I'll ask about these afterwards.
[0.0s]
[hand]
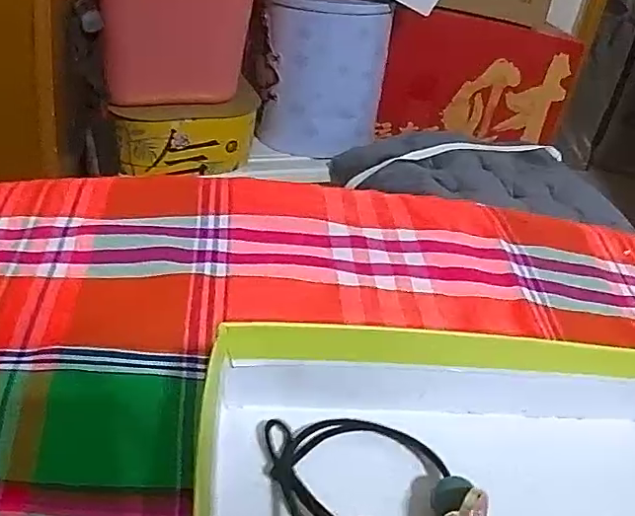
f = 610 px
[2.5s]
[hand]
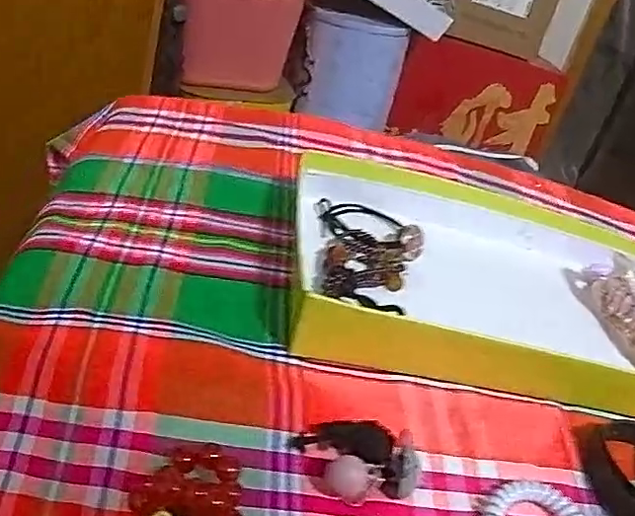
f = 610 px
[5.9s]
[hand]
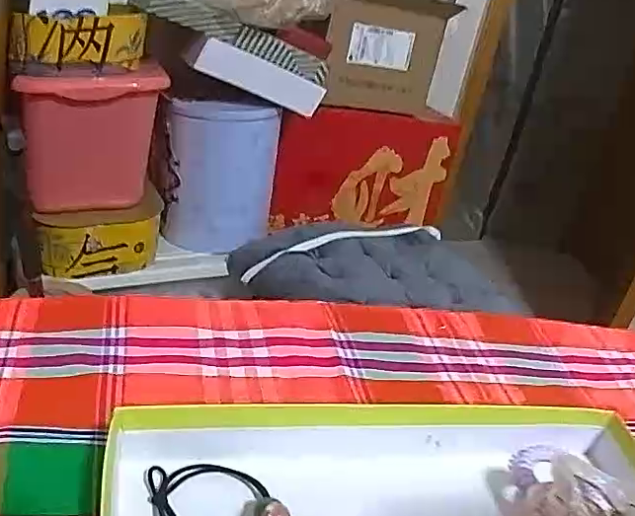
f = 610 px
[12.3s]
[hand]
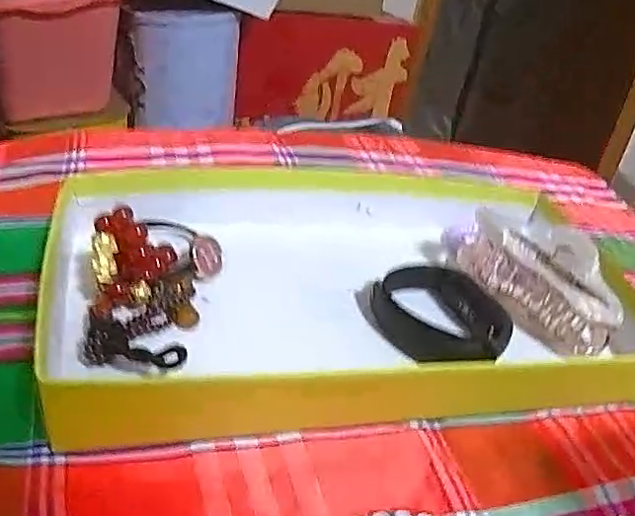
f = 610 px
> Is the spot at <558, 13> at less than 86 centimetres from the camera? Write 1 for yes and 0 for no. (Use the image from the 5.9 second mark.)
0
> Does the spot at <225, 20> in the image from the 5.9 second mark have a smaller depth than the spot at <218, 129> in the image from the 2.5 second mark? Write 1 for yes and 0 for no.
0
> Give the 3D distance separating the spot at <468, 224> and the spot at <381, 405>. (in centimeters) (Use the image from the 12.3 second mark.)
18.2 centimetres
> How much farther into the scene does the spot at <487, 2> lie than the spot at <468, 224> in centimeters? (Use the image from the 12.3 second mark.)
138.3 centimetres
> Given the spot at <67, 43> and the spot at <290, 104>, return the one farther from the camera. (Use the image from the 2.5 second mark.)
The spot at <290, 104>
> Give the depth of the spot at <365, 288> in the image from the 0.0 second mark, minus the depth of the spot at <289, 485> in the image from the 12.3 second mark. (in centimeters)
5.1 centimetres
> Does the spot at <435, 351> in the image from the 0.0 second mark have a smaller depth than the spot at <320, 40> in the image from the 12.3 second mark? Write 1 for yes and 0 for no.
1
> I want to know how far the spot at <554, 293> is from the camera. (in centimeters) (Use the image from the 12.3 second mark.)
27.2 centimetres
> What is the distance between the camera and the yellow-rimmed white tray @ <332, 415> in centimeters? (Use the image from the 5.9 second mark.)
27.8 centimetres
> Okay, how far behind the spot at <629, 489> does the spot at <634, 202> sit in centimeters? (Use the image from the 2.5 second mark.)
183.4 centimetres
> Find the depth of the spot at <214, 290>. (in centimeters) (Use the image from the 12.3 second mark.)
27.2 centimetres
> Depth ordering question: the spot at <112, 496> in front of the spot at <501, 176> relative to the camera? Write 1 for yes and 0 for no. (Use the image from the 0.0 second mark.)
1
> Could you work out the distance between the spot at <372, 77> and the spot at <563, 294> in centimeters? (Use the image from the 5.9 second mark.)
105.2 centimetres
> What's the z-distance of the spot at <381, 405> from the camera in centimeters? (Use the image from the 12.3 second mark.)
21.4 centimetres
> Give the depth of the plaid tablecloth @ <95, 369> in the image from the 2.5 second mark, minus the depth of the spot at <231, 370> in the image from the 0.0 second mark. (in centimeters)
5.9 centimetres
